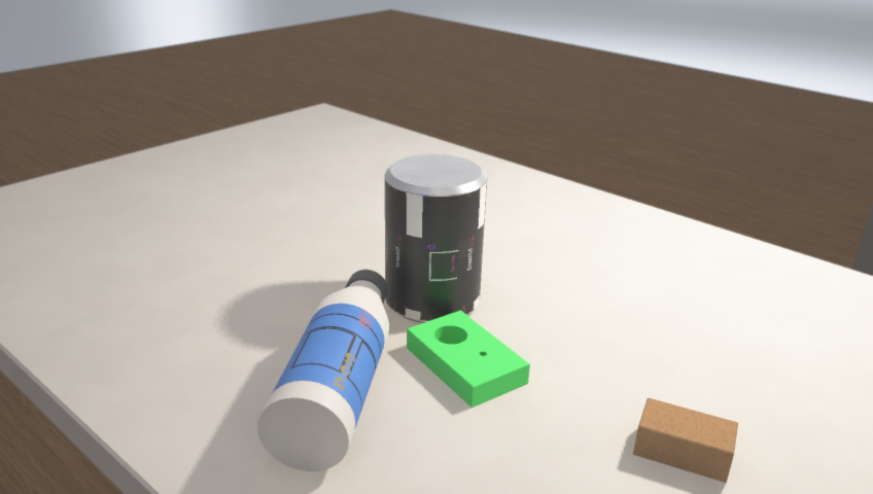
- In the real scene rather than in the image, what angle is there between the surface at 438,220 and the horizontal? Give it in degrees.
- About 90°.
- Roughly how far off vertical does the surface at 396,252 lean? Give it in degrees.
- About 0°.
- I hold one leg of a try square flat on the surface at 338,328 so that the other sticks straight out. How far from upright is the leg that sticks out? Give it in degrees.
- About 6°.
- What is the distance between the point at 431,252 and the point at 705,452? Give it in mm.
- About 219mm.
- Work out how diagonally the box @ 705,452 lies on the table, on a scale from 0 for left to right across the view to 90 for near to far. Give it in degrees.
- About 24°.
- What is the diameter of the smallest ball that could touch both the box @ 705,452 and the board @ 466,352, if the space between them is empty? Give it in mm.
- About 77mm.
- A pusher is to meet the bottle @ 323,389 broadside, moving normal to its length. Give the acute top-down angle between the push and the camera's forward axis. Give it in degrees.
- About 82°.
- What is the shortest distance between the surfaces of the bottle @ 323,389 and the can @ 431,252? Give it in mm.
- About 6mm.
